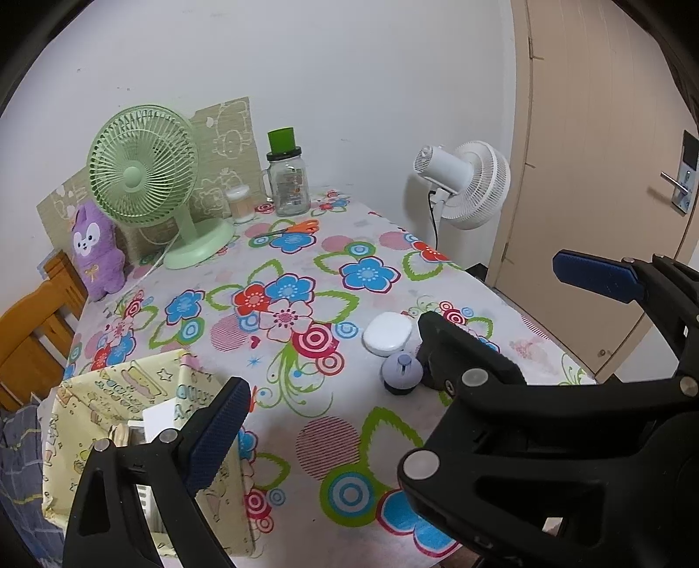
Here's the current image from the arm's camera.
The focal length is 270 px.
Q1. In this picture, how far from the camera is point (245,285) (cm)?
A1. 38.6

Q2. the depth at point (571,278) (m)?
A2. 0.113

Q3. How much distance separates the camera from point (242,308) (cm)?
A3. 34.7

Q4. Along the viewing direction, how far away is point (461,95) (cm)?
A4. 66.4

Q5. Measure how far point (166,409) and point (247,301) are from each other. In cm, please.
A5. 20.7

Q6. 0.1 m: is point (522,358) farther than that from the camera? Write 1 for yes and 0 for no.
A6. 1

